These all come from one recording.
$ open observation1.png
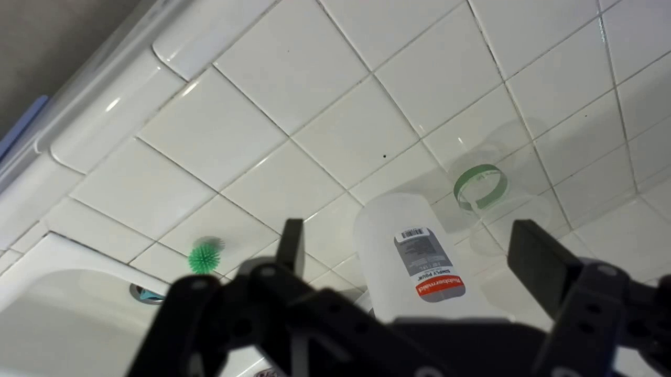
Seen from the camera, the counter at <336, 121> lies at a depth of 41.9 cm.
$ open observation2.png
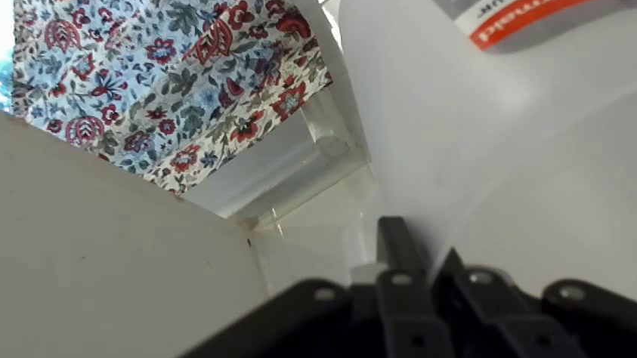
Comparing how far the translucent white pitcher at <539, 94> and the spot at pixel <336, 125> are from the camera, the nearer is the translucent white pitcher at <539, 94>.
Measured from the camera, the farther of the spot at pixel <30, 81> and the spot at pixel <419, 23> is the spot at pixel <30, 81>.
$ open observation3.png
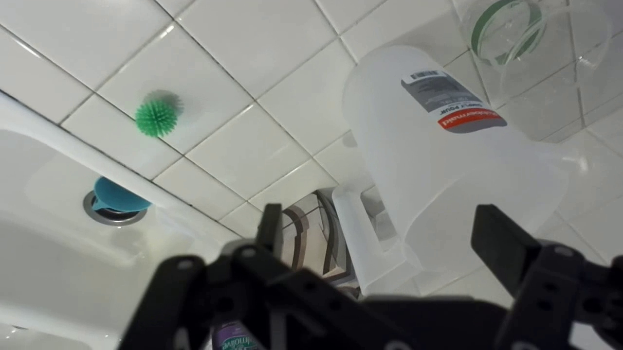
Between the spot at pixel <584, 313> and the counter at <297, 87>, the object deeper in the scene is the counter at <297, 87>.
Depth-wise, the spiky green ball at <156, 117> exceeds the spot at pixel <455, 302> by 25.5 cm.
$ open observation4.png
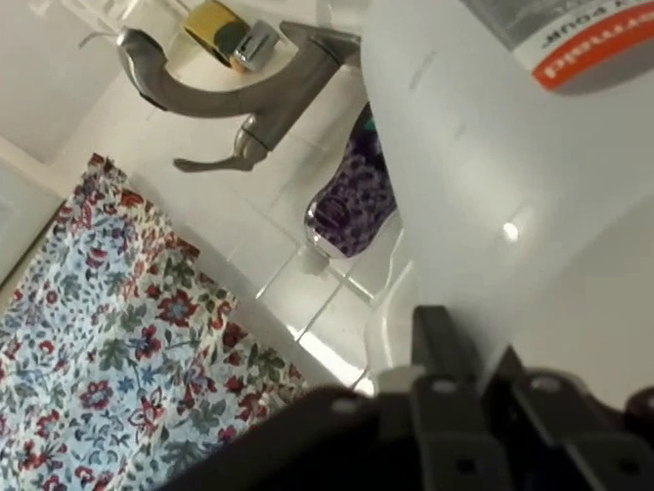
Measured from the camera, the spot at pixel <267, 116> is 86.6 cm away.
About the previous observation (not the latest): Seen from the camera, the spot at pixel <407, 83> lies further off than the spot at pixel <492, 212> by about 16.8 cm.
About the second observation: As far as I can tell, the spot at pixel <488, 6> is 16.1 cm from the camera.
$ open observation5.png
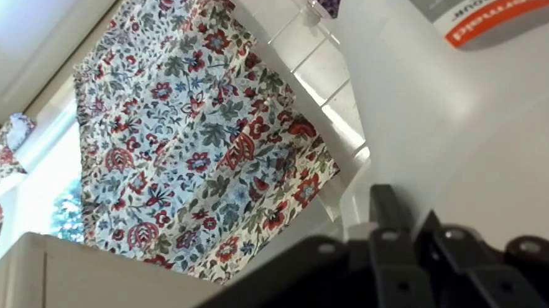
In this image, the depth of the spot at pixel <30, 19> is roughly 182.7 cm.
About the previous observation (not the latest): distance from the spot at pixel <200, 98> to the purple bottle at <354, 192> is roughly 23.3 cm
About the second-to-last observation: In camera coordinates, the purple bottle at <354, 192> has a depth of 63.2 cm.
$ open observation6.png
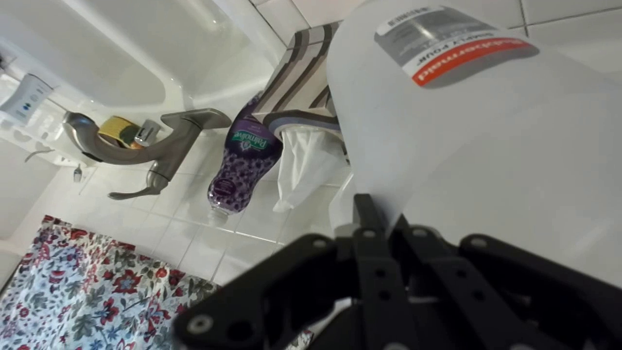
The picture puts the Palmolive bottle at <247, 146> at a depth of 56.4 cm.
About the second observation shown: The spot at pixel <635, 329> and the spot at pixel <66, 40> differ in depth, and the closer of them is the spot at pixel <635, 329>.
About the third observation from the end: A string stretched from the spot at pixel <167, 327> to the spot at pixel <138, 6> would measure 74.5 cm.
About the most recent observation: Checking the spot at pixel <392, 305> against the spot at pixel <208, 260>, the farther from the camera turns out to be the spot at pixel <208, 260>.
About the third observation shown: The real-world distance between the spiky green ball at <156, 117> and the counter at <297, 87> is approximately 14.6 cm.
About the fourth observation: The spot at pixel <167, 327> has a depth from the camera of 82.2 cm.
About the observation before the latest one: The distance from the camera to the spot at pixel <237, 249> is 59.4 cm.
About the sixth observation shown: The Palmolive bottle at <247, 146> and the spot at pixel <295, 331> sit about 47.3 cm from each other.
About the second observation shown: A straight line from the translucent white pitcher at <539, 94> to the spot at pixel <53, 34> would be 88.7 cm long.
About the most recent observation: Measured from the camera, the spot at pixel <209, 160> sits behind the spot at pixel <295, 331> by 73.3 cm.
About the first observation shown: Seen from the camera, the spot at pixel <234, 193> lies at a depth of 45.5 cm.
